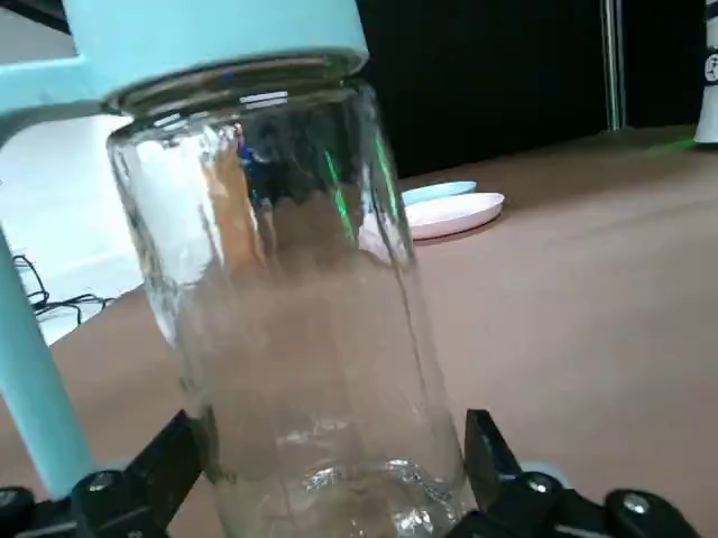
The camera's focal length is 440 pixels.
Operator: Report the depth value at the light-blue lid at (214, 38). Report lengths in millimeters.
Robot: 91 millimetres
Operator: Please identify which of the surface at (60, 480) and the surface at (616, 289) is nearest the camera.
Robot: the surface at (60, 480)
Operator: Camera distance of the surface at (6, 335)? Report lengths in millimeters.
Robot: 101 millimetres
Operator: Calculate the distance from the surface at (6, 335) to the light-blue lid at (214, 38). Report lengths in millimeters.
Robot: 83 millimetres
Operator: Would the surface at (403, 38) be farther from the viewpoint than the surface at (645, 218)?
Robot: yes
